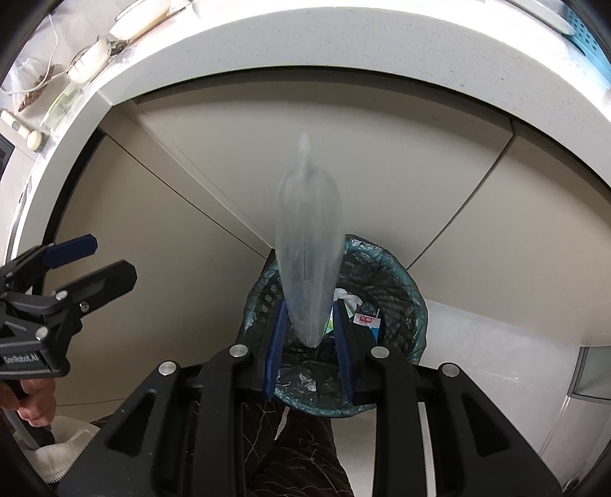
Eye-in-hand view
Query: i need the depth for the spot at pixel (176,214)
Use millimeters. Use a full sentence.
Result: The distance from the camera to the spot at pixel (176,214) is 392 millimeters.
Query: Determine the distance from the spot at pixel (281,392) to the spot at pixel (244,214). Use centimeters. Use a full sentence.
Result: The vector from the spot at pixel (281,392) to the spot at pixel (244,214) has a length of 39 centimeters.
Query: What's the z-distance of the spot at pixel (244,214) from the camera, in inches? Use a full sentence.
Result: The spot at pixel (244,214) lies at roughly 21 inches from the camera.
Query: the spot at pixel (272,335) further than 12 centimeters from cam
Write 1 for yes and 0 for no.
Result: 0
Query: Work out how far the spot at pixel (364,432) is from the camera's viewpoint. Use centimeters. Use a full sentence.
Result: The depth of the spot at pixel (364,432) is 66 centimeters.
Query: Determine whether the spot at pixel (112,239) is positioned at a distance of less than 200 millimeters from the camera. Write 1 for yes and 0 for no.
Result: 0
